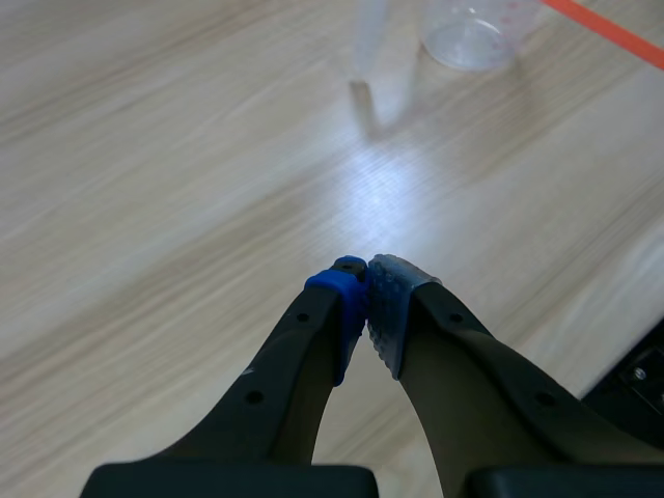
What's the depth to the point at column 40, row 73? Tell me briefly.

Maybe 32.2 cm.

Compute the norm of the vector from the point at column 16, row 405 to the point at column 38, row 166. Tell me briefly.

Just about 16.2 cm.

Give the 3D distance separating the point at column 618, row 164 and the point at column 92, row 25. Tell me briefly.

Straight line: 42.4 cm.

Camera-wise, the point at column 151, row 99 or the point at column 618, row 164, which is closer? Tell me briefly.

Going with the point at column 618, row 164.

